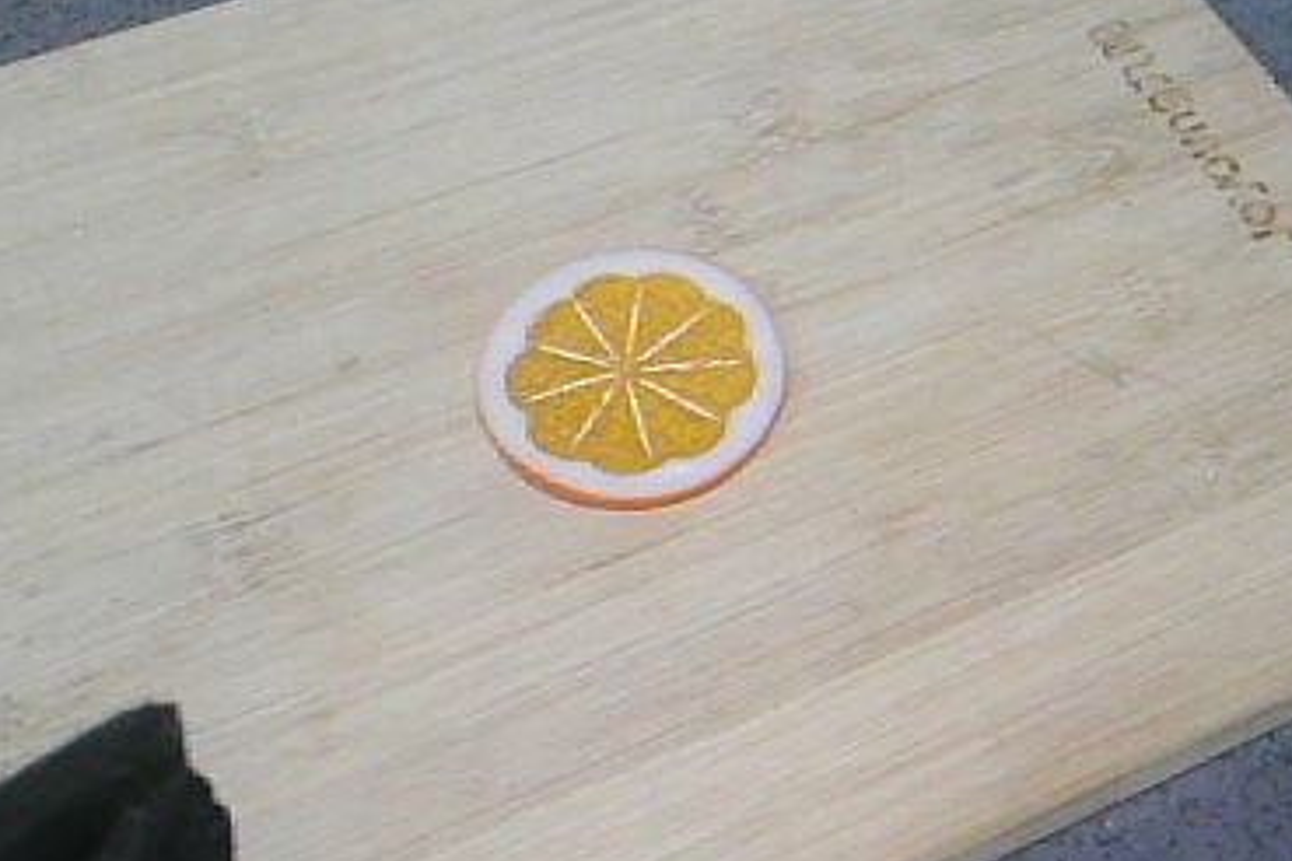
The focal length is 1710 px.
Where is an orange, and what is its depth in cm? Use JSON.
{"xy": [631, 372], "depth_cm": 31.9}
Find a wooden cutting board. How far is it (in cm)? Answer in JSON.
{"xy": [96, 337], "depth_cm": 32.3}
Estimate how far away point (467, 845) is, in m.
0.271
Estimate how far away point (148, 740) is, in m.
0.096
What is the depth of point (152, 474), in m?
0.306
